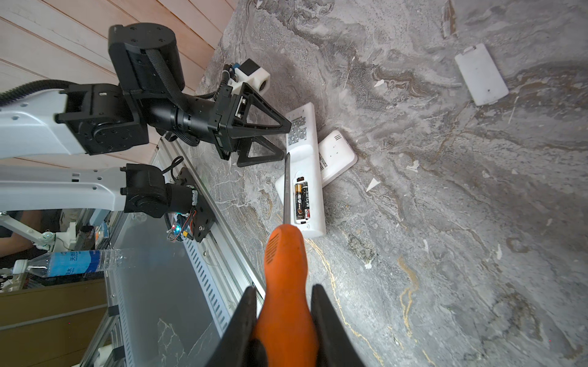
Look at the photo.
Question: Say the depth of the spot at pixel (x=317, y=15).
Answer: Approximately 37.1 centimetres.

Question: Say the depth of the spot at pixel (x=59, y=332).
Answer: Approximately 180.4 centimetres.

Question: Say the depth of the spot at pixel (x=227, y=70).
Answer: Approximately 31.0 centimetres.

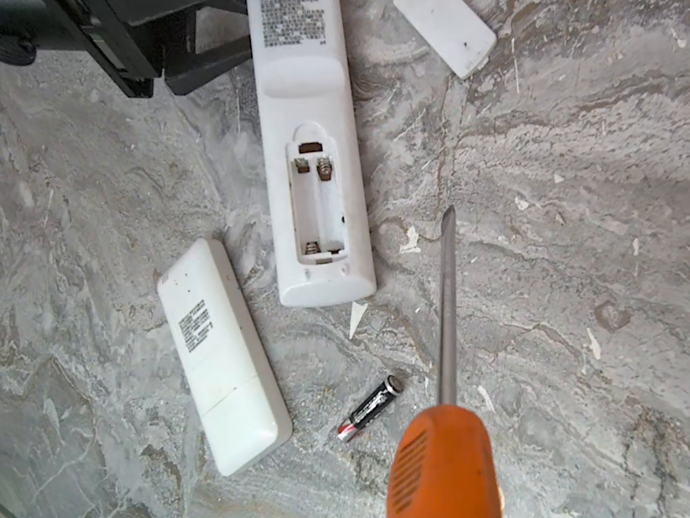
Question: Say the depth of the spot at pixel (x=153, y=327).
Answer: Approximately 38.8 centimetres.

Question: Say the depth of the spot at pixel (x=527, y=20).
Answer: Approximately 24.8 centimetres.

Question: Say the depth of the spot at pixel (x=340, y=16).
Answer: Approximately 30.2 centimetres.

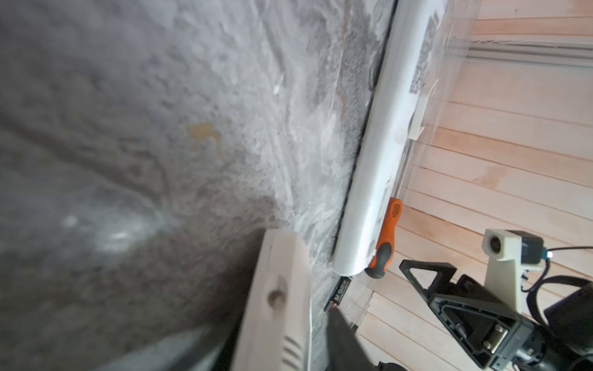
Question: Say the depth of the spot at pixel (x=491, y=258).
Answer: Approximately 30.9 centimetres.

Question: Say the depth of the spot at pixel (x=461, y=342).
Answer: Approximately 27.2 centimetres.

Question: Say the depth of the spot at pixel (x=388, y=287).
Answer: Approximately 76.5 centimetres.

